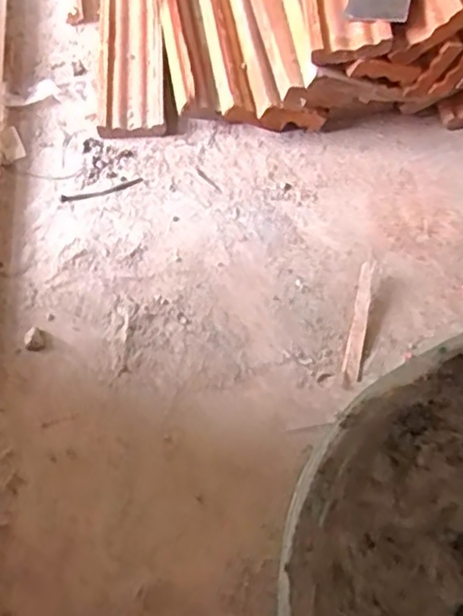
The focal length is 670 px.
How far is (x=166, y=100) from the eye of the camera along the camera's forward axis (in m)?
0.587

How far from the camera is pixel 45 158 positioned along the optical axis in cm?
58.7

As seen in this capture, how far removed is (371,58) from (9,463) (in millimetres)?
407

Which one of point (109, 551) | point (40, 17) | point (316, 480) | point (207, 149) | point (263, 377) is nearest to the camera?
point (316, 480)

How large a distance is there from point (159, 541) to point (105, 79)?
0.410 meters

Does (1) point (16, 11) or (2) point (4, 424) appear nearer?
(2) point (4, 424)

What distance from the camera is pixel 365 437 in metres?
0.322

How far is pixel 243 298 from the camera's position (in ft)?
1.749

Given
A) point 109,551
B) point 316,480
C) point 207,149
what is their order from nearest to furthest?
point 316,480
point 109,551
point 207,149

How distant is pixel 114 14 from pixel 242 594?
1.724 feet

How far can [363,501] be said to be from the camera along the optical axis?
1.075 ft

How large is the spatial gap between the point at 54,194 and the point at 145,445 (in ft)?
0.770

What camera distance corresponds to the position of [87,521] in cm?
46.5

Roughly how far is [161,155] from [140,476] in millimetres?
280

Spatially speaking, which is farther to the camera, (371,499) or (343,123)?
(343,123)

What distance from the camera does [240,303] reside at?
53.1cm

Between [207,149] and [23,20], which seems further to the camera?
[23,20]

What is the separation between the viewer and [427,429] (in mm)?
337

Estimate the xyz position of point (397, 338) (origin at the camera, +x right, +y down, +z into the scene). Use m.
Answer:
(0.126, 0.022, 0.523)

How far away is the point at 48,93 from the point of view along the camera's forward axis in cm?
60.5

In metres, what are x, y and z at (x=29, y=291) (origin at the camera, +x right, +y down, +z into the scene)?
(-0.164, -0.014, 0.531)

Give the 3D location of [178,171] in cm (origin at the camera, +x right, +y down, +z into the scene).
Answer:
(-4.8, -12.1, 58.1)

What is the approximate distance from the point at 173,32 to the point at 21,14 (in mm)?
177
